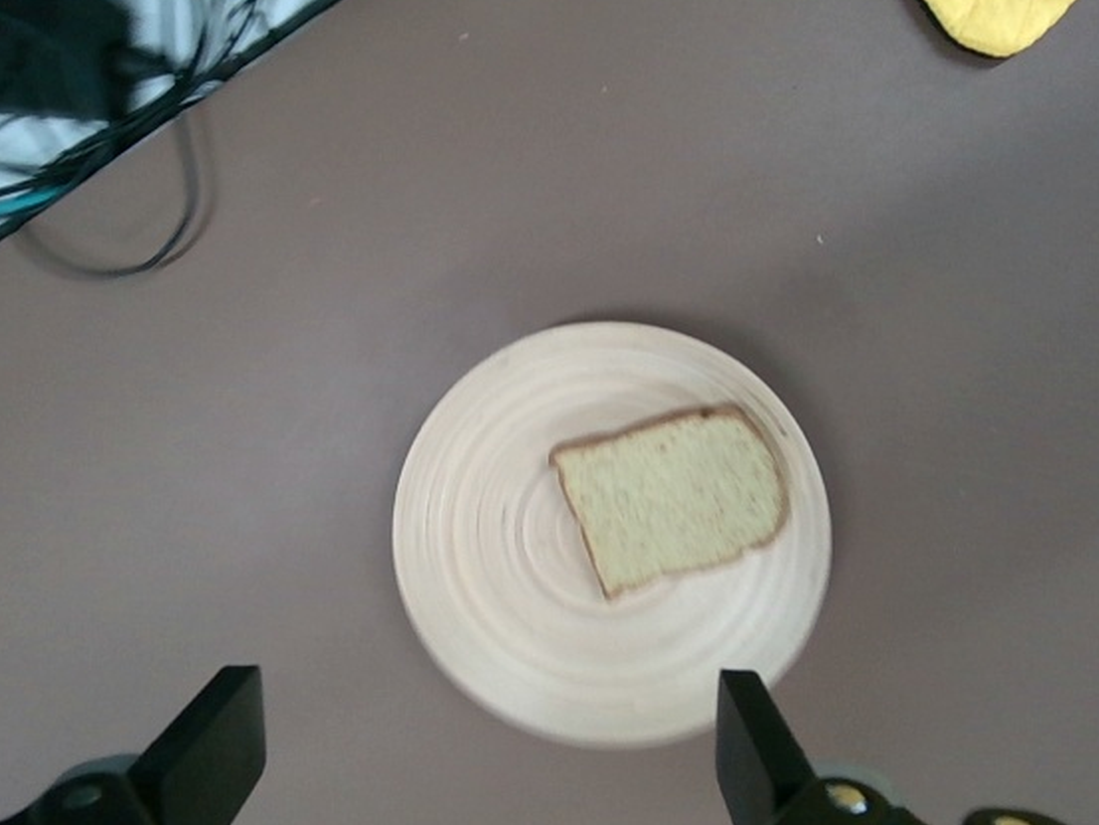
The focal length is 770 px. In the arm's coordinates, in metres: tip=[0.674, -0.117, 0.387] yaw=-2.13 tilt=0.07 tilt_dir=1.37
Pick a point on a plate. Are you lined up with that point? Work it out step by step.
Plate: pixel (495, 545)
Spot straight below the gripper: (561, 449)
Offset right in the picture ≈ -0.050 m
Offset up in the picture ≈ -0.074 m
Picture right, in the arm's axes = (cos(yaw), sin(yaw)) = (cos(-2.13), sin(-2.13)) = (-0.531, -0.848)
Picture up, in the arm's axes = (-sin(yaw), cos(yaw)) = (0.848, -0.531)
Move = offset right × picture right + offset up × picture up = -0.050 × (-0.531, -0.848) + (-0.074) × (0.848, -0.531) = (-0.036, 0.082) m
Goal = tip + move = (0.674, -0.117) + (-0.036, 0.082) = (0.638, -0.035) m
Distance to move = √((-0.036)² + 0.082²) = 0.090 m
Lined up (within 0.02 m)? 0.090 ≥ 0.02, so no
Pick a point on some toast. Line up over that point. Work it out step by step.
Toast: pixel (668, 497)
Spot straight below the gripper: (561, 449)
Offset right in the picture ≈ 0.075 m
Offset up in the picture ≈ -0.032 m
Picture right, in the arm's axes = (cos(yaw), sin(yaw)) = (cos(-2.13), sin(-2.13)) = (-0.531, -0.848)
Picture up, in the arm's axes = (-sin(yaw), cos(yaw)) = (0.848, -0.531)
Move = offset right × picture right + offset up × picture up = 0.075 × (-0.531, -0.848) + (-0.032) × (0.848, -0.531) = (-0.067, -0.047) m
Goal = tip + move = (0.674, -0.117) + (-0.067, -0.047) = (0.607, -0.164) m
Distance to move = √((-0.067)² + (-0.047)²) = 0.082 m
Lined up to begin with (within 0.02 m)? 0.082 ≥ 0.02, so no
